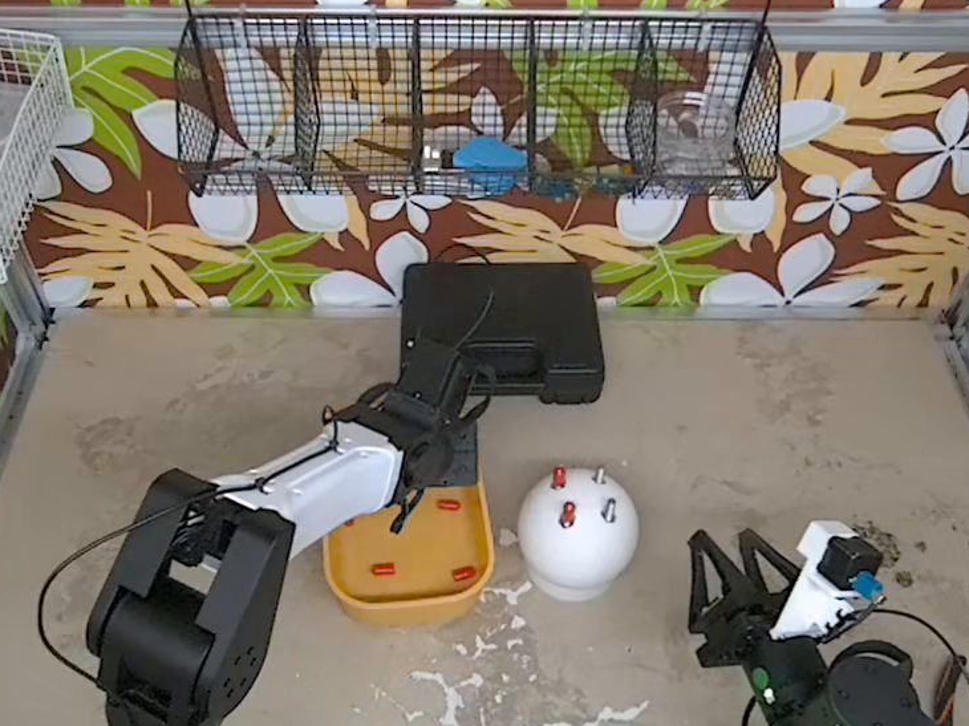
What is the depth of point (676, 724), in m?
0.904
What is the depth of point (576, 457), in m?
1.091
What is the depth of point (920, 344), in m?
1.221
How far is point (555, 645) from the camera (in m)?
0.951
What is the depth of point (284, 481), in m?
0.634
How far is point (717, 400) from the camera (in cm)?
113.8
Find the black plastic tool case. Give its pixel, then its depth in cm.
(462, 325), 115.8 cm
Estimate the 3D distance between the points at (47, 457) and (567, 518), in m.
0.600
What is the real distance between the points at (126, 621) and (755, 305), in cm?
94.5
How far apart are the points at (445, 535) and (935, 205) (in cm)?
69.7
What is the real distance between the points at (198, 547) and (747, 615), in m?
0.389
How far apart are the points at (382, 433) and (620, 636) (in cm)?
36.4
